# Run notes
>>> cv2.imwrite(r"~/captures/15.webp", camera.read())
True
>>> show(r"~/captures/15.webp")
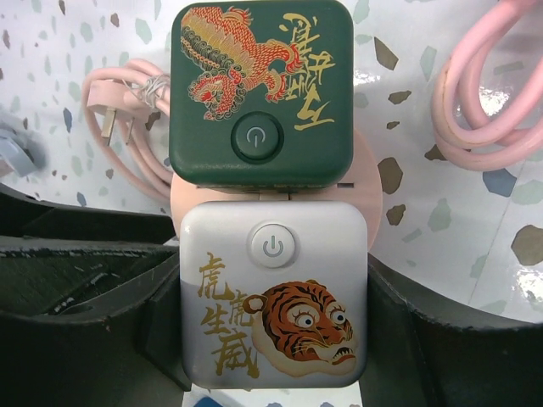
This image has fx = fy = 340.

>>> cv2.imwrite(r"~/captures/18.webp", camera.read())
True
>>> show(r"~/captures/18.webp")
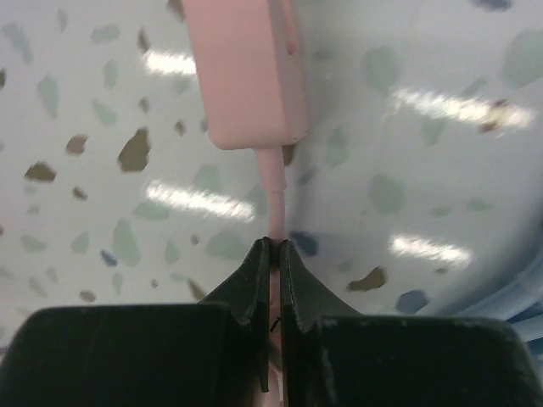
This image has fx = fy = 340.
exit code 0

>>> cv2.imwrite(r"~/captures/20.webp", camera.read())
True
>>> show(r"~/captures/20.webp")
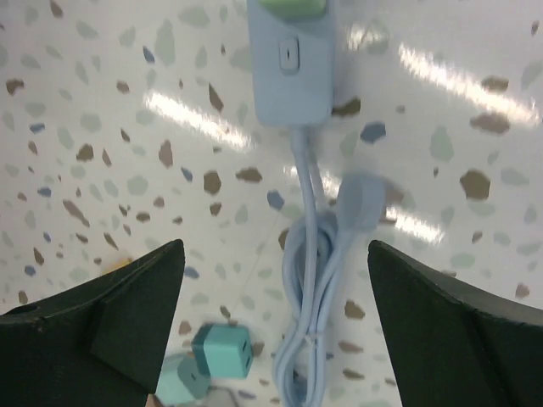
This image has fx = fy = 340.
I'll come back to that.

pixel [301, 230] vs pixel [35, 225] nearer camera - Pixel [301, 230].
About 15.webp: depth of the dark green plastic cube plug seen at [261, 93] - 97 mm.
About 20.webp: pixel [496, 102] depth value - 186 mm.
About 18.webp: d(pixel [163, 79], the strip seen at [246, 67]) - 65 mm.
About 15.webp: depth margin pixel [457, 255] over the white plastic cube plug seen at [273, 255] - 70 mm.
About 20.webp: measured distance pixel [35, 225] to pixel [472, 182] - 370 mm.
